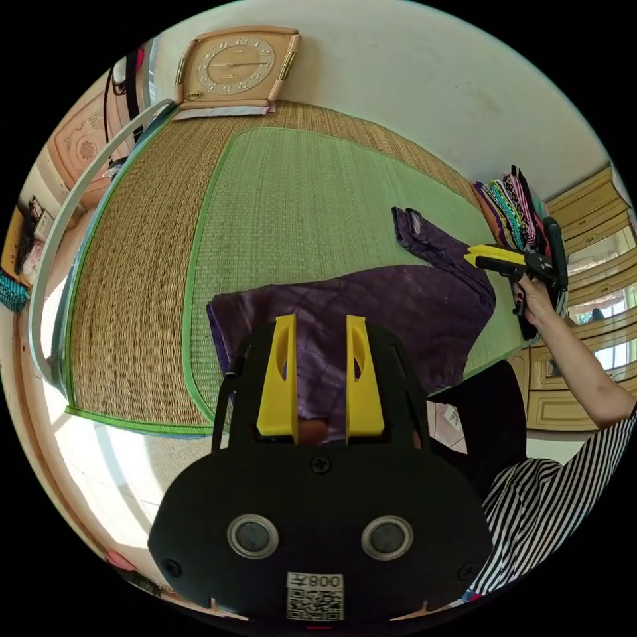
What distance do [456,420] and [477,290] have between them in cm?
117.5

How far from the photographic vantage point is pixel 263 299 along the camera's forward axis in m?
0.253

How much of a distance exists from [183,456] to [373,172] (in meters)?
1.338

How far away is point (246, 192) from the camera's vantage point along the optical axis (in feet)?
0.962

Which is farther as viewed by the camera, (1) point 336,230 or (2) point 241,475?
(1) point 336,230

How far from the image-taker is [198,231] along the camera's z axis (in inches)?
10.06

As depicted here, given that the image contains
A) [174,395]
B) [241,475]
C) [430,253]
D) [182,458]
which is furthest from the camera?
[182,458]

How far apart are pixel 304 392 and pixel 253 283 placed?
17.8 centimetres

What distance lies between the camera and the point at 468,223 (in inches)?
22.35

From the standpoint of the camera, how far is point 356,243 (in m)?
0.345

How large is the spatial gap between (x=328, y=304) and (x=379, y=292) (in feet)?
0.364

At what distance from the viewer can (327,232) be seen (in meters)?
0.329

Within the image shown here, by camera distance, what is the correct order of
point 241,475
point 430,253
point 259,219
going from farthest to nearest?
point 430,253, point 259,219, point 241,475

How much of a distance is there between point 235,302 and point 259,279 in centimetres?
5.7

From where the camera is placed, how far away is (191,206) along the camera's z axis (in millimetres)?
259

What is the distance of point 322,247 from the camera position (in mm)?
319

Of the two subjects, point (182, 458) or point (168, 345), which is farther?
point (182, 458)

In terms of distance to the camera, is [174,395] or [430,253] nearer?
[174,395]

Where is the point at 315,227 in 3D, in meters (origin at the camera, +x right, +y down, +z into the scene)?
(-0.014, -0.181, 0.323)

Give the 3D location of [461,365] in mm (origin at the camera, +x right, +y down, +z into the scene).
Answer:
(299, 89, 330)

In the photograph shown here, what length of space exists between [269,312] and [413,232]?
38.2 centimetres

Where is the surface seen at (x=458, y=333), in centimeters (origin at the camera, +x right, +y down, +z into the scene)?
(32.5, 2.3, 37.8)

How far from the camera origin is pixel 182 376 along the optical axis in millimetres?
216
